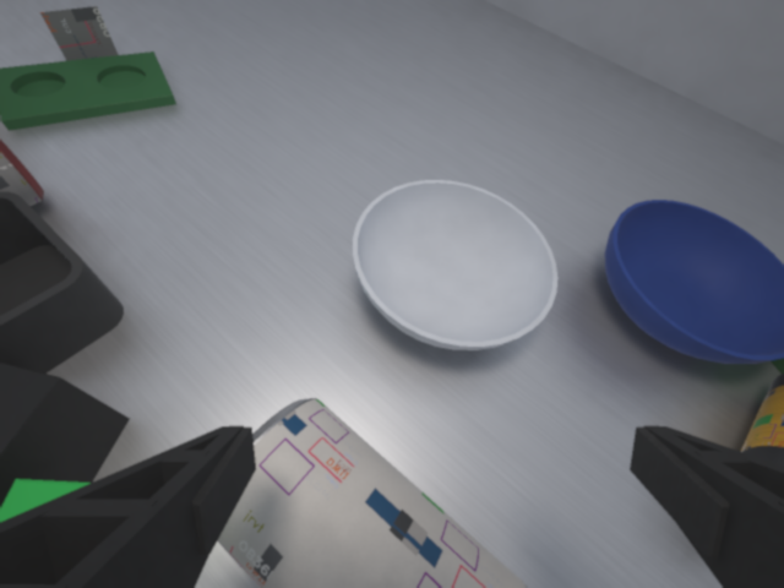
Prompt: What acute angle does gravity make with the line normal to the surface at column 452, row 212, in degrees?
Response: 54

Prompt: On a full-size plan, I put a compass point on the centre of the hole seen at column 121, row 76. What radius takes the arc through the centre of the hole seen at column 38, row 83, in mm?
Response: 62

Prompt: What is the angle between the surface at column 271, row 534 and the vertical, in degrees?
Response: 59

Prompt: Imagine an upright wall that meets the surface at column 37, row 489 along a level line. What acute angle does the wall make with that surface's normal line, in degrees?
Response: 2

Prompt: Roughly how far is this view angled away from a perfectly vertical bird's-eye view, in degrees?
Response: 33

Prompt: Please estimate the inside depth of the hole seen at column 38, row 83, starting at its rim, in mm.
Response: 7

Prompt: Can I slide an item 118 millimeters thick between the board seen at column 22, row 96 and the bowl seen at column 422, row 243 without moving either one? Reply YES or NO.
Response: YES

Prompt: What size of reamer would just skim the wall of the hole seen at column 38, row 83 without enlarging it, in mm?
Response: 39

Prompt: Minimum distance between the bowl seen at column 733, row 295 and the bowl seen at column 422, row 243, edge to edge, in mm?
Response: 43

